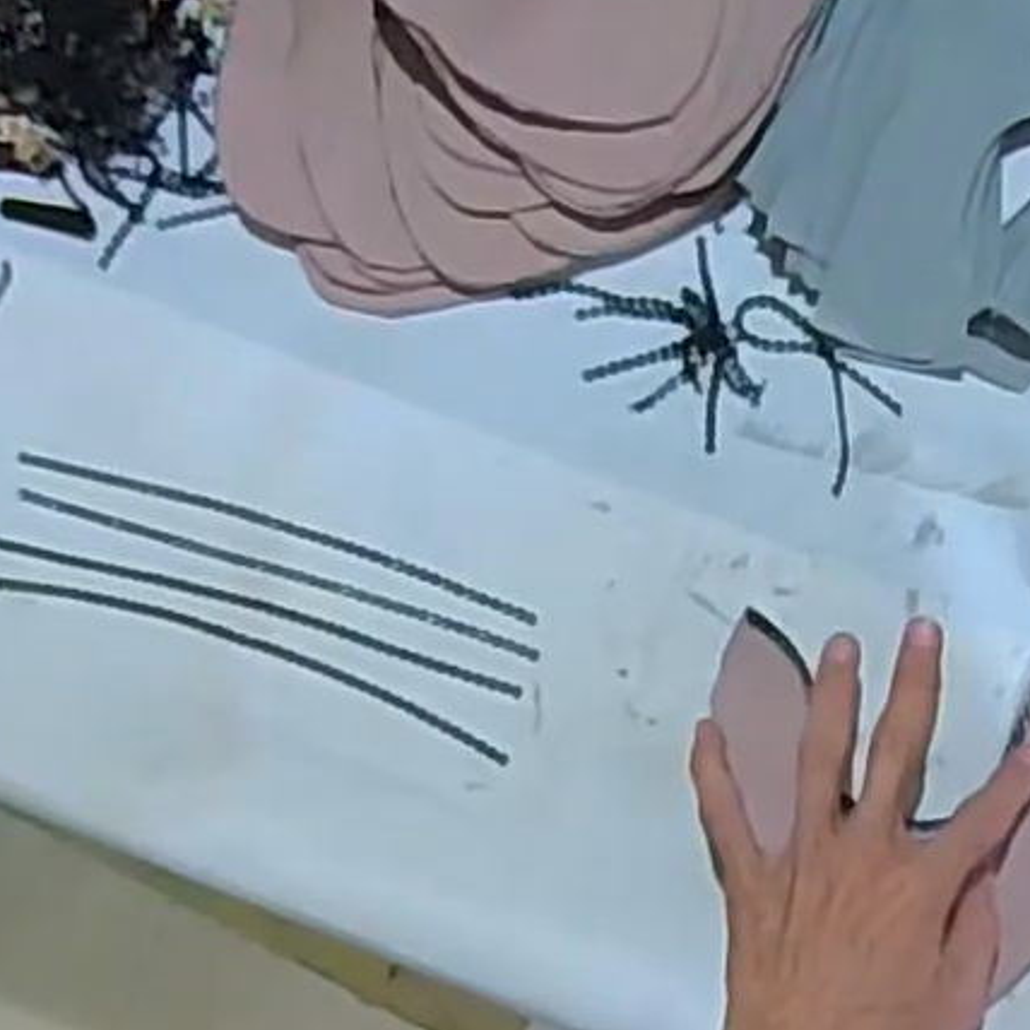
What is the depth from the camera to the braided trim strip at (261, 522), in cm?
63.9
